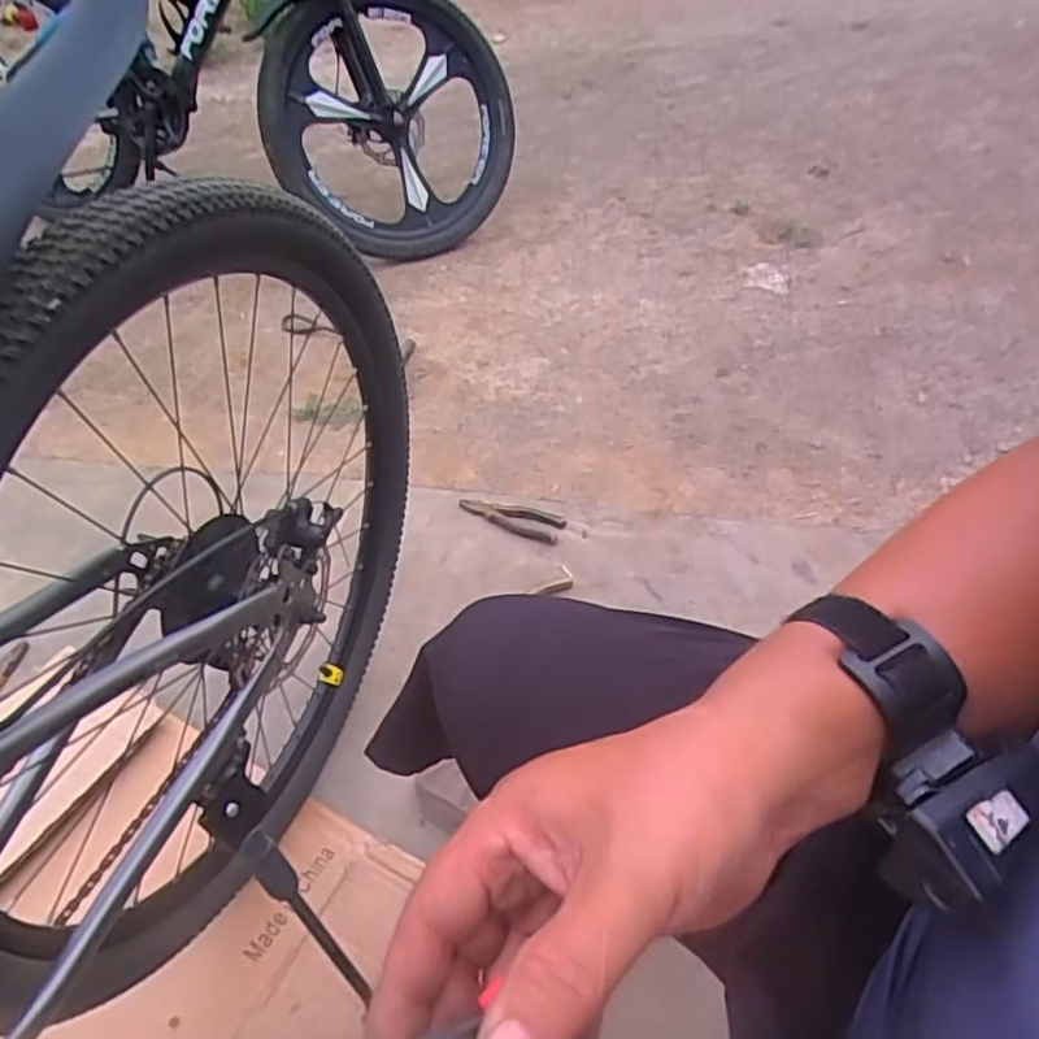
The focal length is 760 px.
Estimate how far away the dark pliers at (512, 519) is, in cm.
113.8
